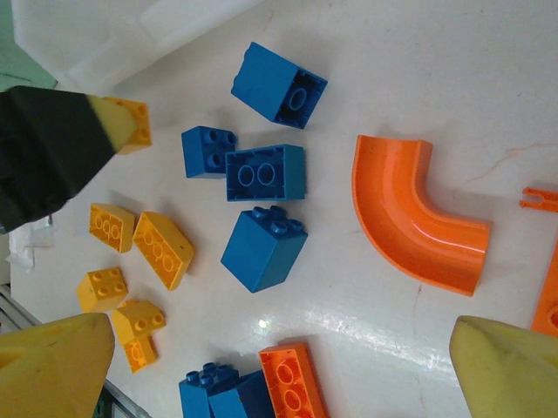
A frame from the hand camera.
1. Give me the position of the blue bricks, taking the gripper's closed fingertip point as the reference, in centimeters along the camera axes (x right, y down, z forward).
(-1.0, -1.1, 10.1)
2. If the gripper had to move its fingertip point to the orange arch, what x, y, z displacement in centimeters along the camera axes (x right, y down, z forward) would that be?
(6.2, -2.9, 6.8)
